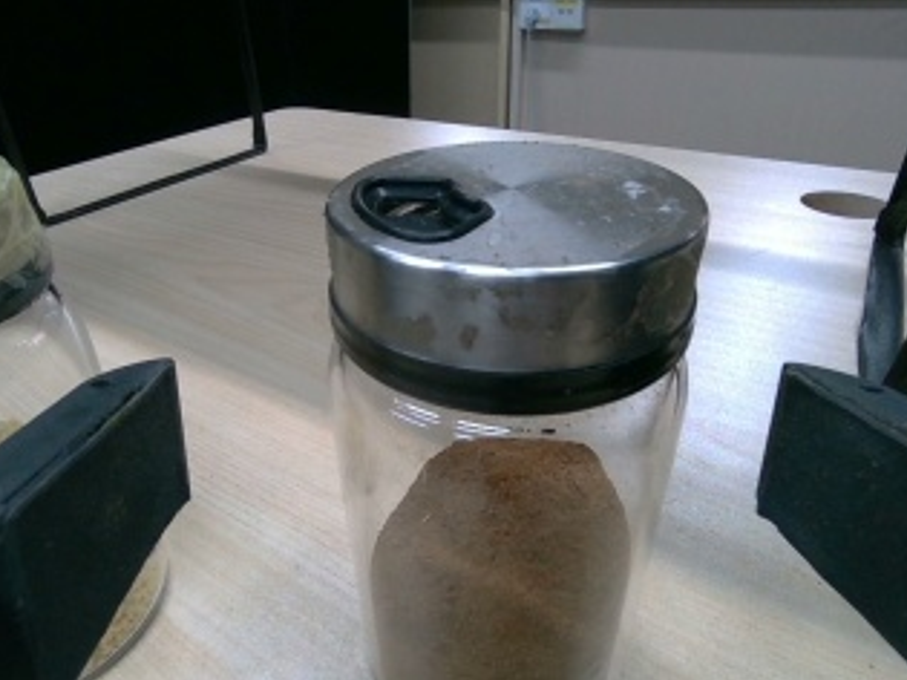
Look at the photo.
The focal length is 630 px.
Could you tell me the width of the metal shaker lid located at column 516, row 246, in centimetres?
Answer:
roughly 4.8 centimetres
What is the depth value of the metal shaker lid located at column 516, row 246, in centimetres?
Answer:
roughly 7.7 centimetres
